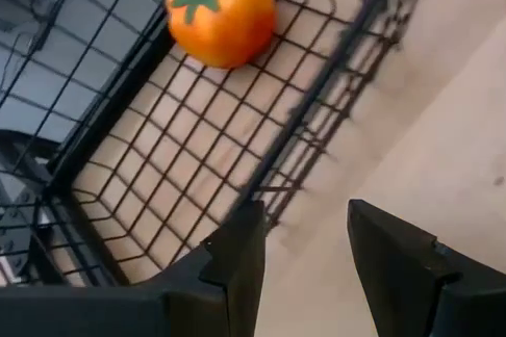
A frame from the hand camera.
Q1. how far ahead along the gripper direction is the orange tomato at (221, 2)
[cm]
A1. Approx. 14.0 centimetres.

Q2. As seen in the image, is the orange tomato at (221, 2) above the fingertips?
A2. Yes.

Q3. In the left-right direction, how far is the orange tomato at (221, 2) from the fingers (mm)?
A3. From here, 44 millimetres to the left.

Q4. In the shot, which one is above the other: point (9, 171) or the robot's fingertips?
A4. In the shot, point (9, 171) is above the robot's fingertips.

